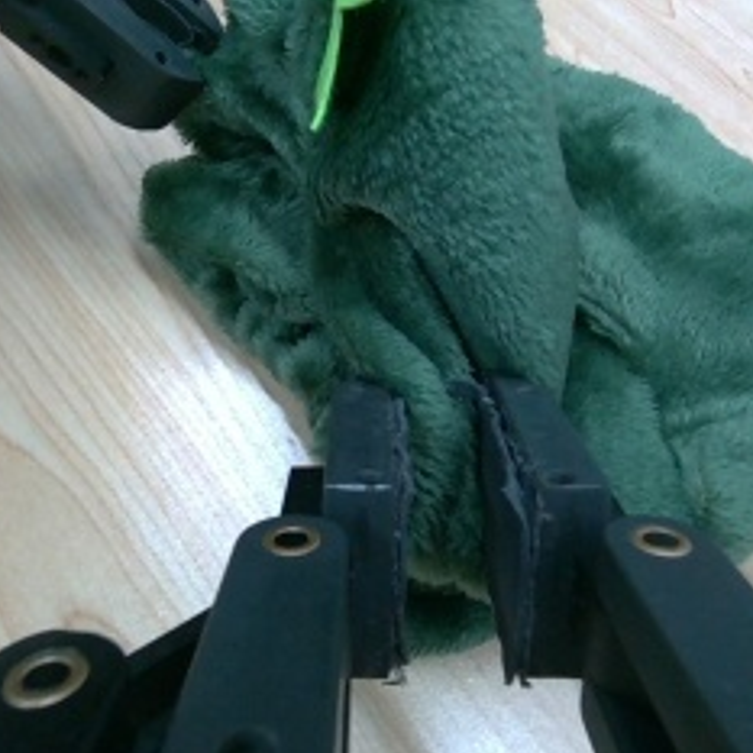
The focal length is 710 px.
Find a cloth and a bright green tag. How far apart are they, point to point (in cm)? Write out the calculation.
Cloth: at (509, 224), depth ≈ 9.8 cm
Bright green tag: at (324, 101), depth ≈ 10.5 cm
Difference across the image ≈ 3.3 cm
Depth difference = 10.5 − 9.8 = 0.7 cm
Distance = √(difference across the image² + depth difference²) = √(3.3² + 0.7²) = 3.4 cm
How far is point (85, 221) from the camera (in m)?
0.20
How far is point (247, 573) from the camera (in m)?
0.06
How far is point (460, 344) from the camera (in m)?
0.11
